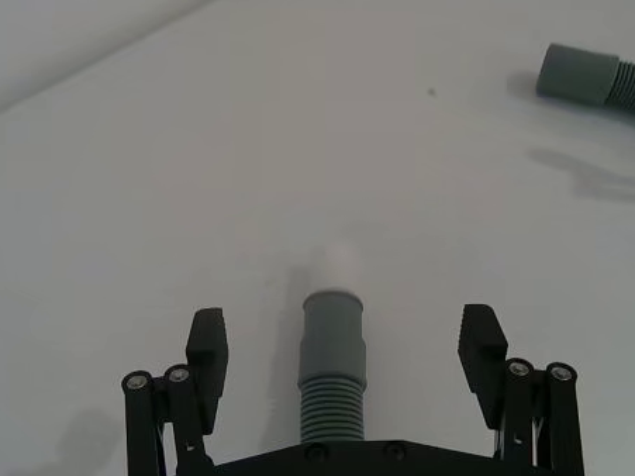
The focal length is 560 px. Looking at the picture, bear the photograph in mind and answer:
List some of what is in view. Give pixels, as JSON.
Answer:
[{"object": "cuff", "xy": [332, 330]}]

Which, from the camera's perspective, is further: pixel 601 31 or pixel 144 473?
pixel 601 31

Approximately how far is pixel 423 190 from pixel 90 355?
0.170 meters

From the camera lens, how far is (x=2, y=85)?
0.903ft

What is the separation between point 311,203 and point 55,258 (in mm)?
112

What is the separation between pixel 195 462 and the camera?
0.113 m

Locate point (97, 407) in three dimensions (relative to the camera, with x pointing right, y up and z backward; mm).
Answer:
(-75, -58, -187)

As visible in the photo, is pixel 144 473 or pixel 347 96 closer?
pixel 144 473

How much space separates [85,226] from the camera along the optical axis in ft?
0.766

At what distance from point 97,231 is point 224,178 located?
6.3 centimetres

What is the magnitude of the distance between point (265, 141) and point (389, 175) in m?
0.065

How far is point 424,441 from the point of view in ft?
0.649

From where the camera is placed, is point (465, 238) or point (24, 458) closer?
point (24, 458)

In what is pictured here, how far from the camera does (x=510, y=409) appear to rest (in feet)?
0.422

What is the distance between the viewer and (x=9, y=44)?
270 millimetres

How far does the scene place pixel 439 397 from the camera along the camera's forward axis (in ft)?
0.689

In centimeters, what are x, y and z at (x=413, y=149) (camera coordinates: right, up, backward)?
(5.1, 4.7, -29.7)

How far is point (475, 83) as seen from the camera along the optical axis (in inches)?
13.62
